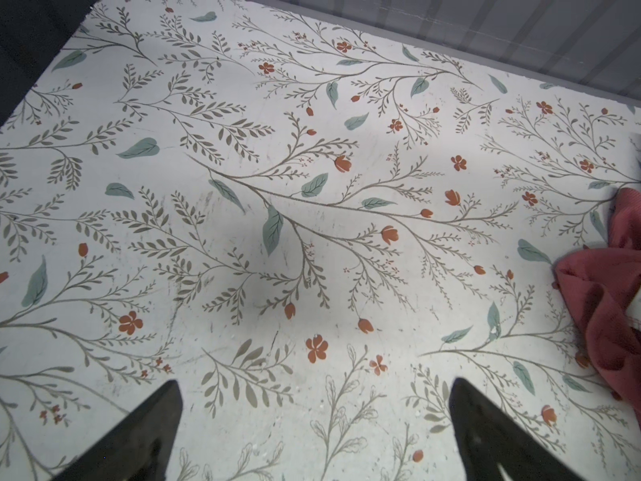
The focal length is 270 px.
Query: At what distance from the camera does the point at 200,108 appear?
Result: Approximately 247 millimeters
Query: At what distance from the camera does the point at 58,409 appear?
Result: Approximately 159 millimeters
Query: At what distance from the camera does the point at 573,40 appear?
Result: Approximately 331 millimeters
